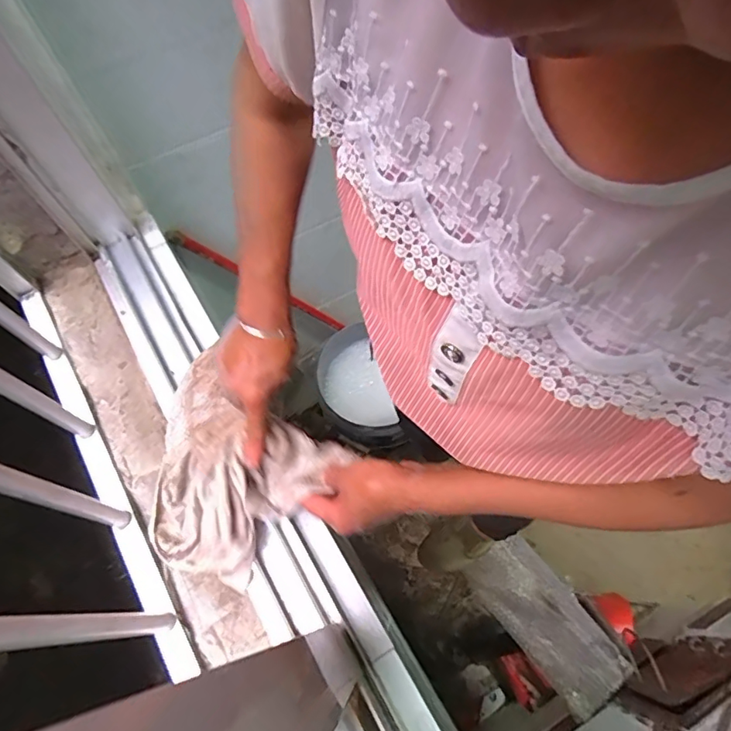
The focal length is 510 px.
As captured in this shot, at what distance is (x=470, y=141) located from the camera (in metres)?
0.229

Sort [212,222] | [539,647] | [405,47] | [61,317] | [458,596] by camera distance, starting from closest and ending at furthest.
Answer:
[405,47] < [61,317] < [212,222] < [539,647] < [458,596]

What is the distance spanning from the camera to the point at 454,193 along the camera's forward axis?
247mm

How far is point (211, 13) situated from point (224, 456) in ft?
1.974

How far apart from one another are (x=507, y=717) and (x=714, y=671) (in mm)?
679

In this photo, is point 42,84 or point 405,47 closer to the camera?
point 405,47

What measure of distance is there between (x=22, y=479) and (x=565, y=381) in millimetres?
425

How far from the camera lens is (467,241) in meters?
0.252

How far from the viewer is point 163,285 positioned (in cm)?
71.0

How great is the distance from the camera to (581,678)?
3.594ft

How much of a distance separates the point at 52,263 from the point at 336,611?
0.607 meters

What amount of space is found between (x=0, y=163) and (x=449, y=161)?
60.1 cm

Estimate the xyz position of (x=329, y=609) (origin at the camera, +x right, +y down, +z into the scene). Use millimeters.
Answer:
(-37, 251, 527)

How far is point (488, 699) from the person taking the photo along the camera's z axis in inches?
58.99

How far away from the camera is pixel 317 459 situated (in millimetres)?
544

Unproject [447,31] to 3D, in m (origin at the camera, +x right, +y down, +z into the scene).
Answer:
(0.035, -0.141, 0.217)

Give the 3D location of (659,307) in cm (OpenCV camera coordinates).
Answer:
(11.9, -2.3, 20.7)

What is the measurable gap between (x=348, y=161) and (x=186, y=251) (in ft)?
2.466

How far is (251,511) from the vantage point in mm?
541

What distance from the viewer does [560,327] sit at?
238 millimetres

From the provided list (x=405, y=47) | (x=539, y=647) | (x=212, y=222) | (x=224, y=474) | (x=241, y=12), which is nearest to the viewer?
(x=405, y=47)

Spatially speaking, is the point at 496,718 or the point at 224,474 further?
the point at 496,718

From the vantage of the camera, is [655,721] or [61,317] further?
[655,721]
